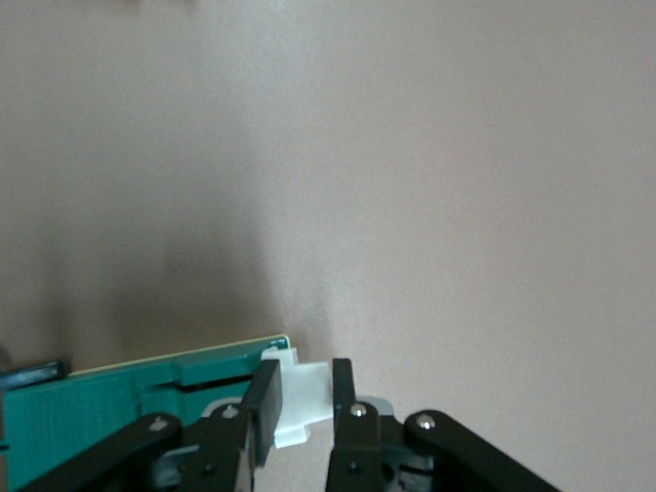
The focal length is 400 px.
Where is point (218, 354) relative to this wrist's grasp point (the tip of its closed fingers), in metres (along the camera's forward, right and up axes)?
(0.013, -0.039, 0.012)

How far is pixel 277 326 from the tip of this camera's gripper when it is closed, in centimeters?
5.4

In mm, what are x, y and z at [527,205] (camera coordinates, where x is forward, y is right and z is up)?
(251, 125, 27)

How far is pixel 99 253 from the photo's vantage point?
0.20m

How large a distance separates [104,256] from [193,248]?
0.142 ft

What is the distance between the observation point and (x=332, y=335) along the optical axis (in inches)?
8.55

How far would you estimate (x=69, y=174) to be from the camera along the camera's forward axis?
20.0 centimetres

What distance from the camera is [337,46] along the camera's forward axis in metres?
0.24

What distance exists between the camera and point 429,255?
0.768 feet

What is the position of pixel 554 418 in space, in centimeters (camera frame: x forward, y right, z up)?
(23.7, 13.5, -10.3)

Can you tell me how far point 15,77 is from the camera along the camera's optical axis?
201 mm

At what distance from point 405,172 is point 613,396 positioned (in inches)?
7.56

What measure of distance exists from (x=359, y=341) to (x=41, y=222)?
173 mm

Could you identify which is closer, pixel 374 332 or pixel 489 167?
pixel 374 332

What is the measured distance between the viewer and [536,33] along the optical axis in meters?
0.27

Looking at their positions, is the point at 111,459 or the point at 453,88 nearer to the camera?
the point at 111,459

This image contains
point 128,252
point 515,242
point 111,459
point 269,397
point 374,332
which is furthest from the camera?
point 515,242

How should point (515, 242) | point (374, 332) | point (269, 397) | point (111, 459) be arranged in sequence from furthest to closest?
point (515, 242)
point (374, 332)
point (269, 397)
point (111, 459)

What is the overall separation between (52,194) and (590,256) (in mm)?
316

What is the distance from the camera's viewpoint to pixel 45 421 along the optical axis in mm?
161

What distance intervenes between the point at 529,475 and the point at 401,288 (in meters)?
0.14

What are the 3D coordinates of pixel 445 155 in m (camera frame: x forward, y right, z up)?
(0.244, 0.071, 0.057)

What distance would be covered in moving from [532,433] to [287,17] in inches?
11.30

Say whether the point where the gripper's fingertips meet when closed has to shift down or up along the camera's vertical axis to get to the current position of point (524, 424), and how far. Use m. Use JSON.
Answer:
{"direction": "down", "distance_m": 0.045}

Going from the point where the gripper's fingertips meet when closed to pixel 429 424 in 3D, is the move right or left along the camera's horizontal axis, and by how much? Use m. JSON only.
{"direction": "right", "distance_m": 0.039}

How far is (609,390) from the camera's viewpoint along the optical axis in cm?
24.7
